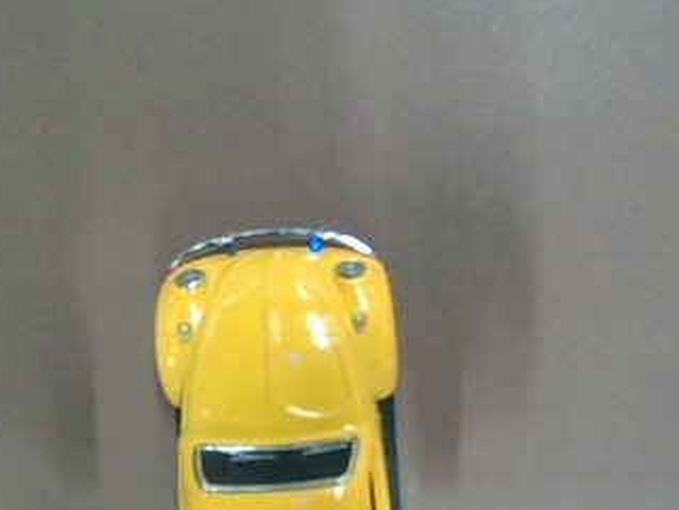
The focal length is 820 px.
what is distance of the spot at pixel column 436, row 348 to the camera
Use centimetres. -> The camera sees the spot at pixel column 436, row 348 at a depth of 17.9 centimetres.
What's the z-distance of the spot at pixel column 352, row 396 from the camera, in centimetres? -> The camera is separated from the spot at pixel column 352, row 396 by 15.3 centimetres.
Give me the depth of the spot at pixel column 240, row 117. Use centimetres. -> Along the camera's viewing axis, the spot at pixel column 240, row 117 is 17.6 centimetres out.
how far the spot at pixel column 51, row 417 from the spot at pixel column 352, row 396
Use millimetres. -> The 3D distance between the spot at pixel column 51, row 417 and the spot at pixel column 352, row 396 comes to 72 millimetres.
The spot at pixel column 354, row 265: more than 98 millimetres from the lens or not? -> yep
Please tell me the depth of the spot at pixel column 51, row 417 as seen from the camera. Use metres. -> The estimated depth of the spot at pixel column 51, row 417 from the camera is 0.181 metres.
